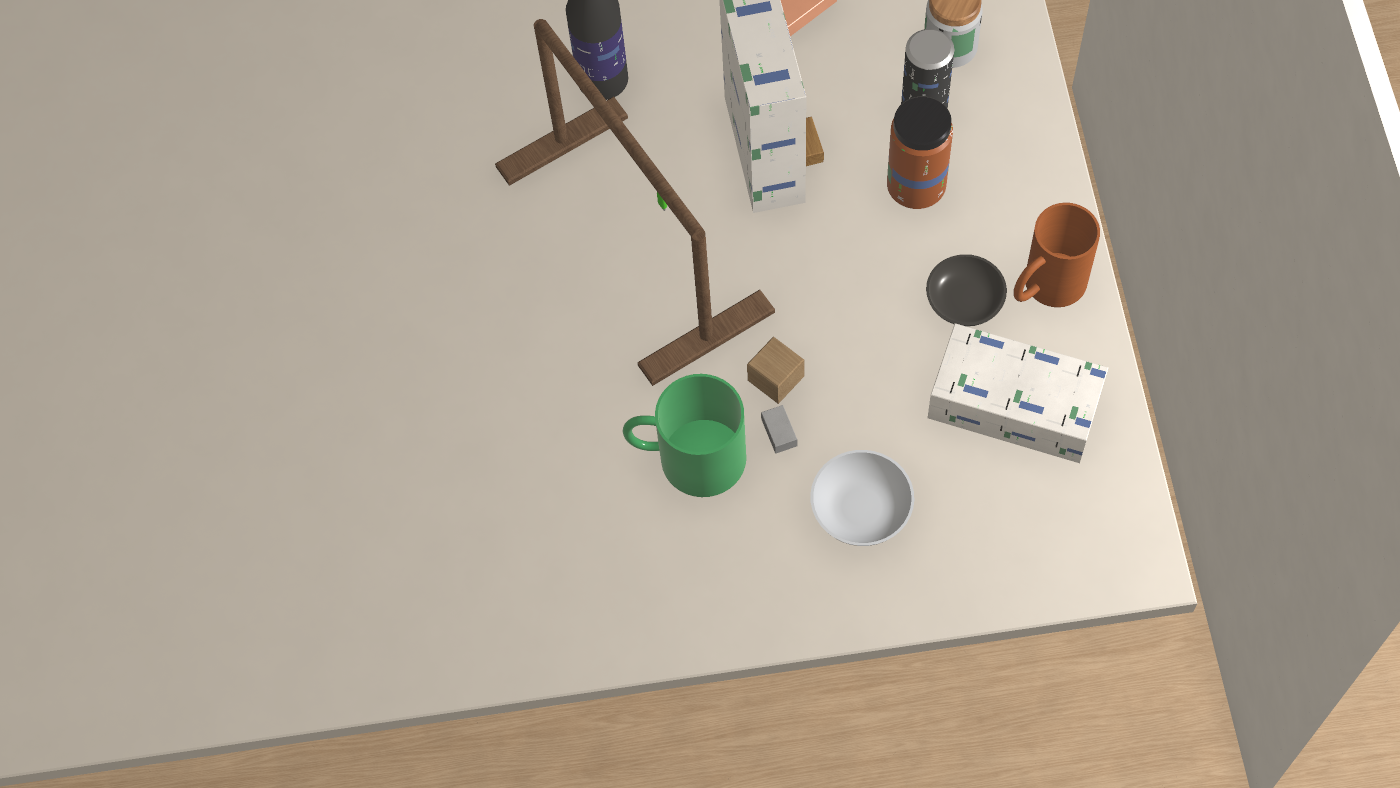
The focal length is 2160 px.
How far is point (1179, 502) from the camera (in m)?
3.176
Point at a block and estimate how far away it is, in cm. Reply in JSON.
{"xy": [779, 429], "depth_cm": 229.5}
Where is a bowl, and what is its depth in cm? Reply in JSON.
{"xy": [862, 497], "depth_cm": 227.5}
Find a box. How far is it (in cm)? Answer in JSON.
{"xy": [764, 101], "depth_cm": 223.7}
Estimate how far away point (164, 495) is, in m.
2.312
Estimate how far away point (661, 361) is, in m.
2.343
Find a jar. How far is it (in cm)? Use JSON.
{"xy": [919, 152], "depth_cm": 231.6}
